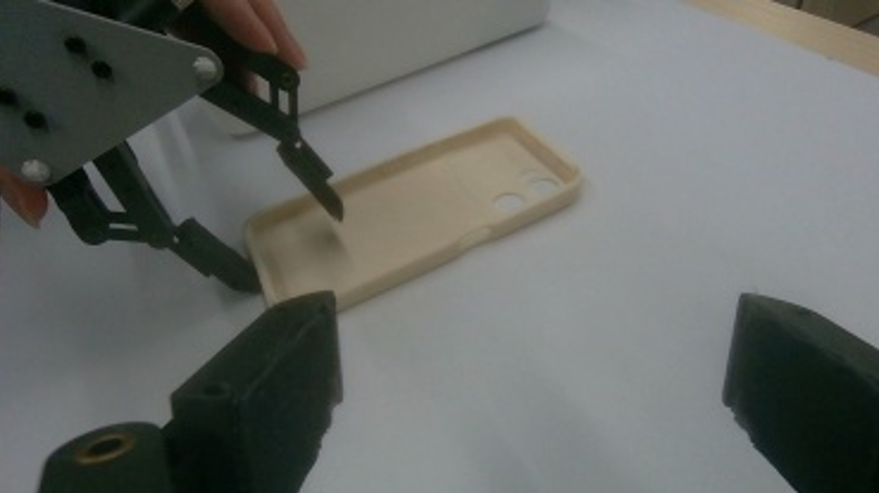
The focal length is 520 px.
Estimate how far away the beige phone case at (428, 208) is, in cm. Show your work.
Real span ~ 16.8 cm
Opposite edges: (260, 277), (558, 156)
Apparent span = sqrt((558 - 260)**2 + (277 - 156)**2) = 322 px
Distance from the camera = focal length * real span / apparent span = 520 * 16.8 / 322 = 27.1 cm
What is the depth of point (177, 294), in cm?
25.3
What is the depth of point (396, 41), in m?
0.346
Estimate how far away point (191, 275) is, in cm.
26.0
